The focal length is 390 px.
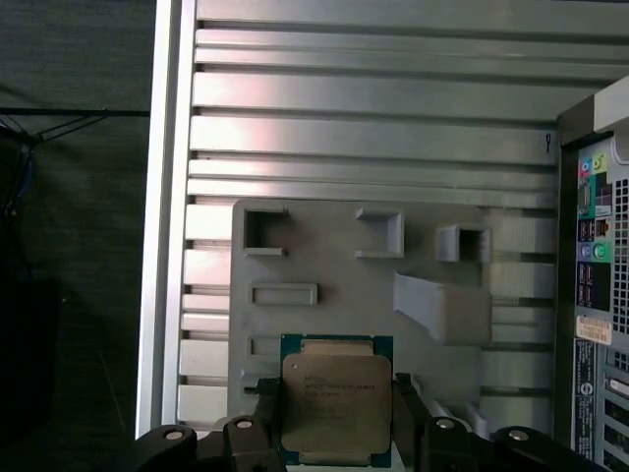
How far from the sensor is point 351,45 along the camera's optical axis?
352 millimetres

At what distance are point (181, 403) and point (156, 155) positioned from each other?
0.22 m

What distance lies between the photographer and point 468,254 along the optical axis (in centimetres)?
32.5

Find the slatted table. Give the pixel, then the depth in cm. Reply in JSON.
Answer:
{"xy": [373, 118], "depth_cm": 35.1}

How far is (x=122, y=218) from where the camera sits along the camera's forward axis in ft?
3.99

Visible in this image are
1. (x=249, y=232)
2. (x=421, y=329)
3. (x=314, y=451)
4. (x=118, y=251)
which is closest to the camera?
(x=314, y=451)

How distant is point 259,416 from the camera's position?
124 mm

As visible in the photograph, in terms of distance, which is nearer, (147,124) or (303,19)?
(303,19)

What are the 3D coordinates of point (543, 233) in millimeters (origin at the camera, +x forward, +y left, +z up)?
(345, -205, 6)

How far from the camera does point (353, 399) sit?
0.15 metres

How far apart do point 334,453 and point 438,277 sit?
22.0cm

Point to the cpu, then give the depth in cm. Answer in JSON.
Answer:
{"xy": [337, 397], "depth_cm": 15.1}

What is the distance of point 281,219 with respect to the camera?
0.34 metres

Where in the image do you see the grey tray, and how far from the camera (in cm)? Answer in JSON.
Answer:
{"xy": [324, 252], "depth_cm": 33.9}

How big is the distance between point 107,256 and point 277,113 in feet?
3.49

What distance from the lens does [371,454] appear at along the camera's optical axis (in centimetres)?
15.0

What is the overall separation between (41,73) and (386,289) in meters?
1.42

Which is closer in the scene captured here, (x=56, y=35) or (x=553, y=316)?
(x=553, y=316)

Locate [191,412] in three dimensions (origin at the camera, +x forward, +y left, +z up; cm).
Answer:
(34.2, 10.7, -15.2)

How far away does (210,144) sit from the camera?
0.35 m
